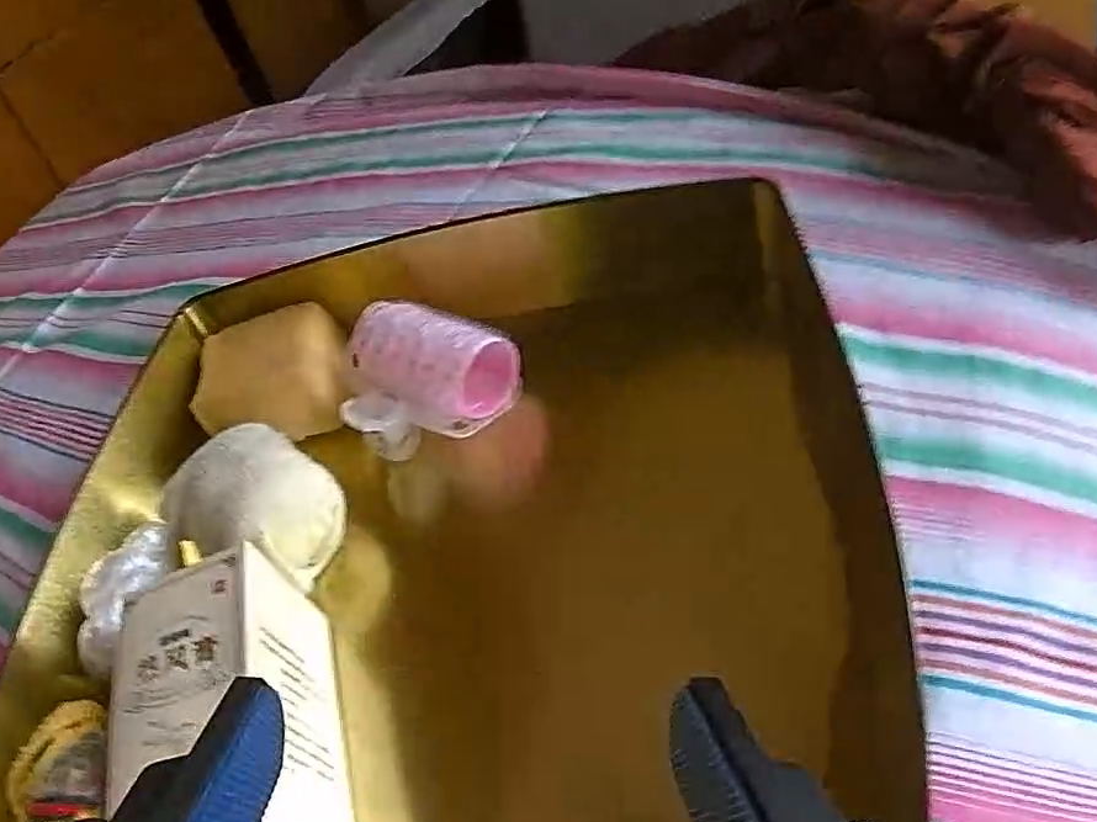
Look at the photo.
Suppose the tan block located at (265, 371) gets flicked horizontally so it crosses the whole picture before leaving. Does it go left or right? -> Right
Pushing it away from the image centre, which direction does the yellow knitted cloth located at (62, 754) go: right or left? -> Left
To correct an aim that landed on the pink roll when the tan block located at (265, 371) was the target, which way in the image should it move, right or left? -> Left
